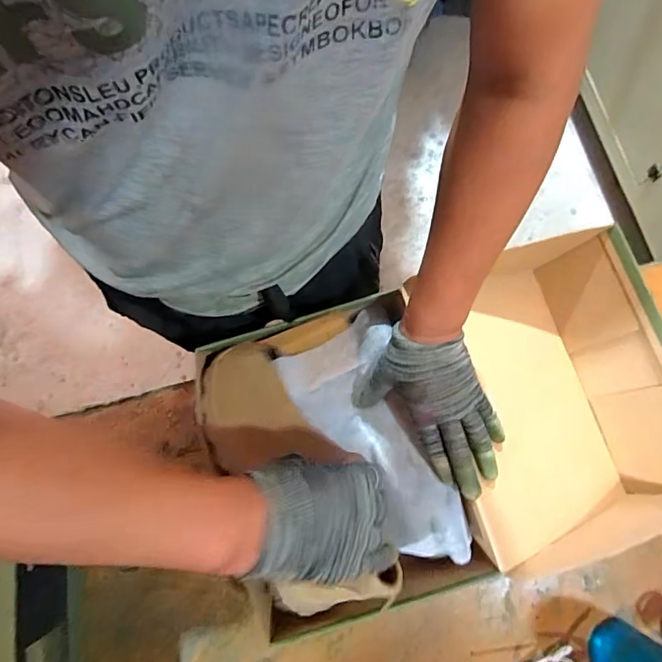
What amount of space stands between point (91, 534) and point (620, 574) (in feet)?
2.07

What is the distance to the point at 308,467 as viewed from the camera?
0.36 metres

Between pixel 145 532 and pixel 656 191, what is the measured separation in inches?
58.76

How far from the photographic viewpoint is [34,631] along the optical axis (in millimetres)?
495

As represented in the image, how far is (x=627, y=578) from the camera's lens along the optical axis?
1.945 feet

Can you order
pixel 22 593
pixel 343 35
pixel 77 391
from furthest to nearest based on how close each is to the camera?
pixel 77 391 → pixel 22 593 → pixel 343 35

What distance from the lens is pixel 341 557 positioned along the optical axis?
13.31 inches

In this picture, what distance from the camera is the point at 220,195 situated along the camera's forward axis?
29.6 centimetres

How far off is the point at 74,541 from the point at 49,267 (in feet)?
4.80

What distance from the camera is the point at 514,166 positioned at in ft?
1.19

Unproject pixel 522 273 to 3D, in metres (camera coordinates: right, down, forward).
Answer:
(0.282, -0.085, 0.689)

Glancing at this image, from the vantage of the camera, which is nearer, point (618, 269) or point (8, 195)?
point (618, 269)

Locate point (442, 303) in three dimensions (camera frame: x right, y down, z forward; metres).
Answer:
(0.106, -0.026, 0.442)

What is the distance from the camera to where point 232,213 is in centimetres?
31.2

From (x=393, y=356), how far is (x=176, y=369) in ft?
3.59

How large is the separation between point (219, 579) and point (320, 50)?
23.70 inches

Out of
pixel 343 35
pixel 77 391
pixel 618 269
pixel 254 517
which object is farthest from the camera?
pixel 77 391

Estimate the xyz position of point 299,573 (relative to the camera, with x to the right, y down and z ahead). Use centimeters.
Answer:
(-2.2, 17.5, 33.6)

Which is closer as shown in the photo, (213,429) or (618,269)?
(213,429)

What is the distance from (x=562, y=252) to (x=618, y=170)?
100.4 cm

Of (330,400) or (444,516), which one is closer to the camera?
(444,516)

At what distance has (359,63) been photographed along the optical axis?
247mm

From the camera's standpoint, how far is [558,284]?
642mm
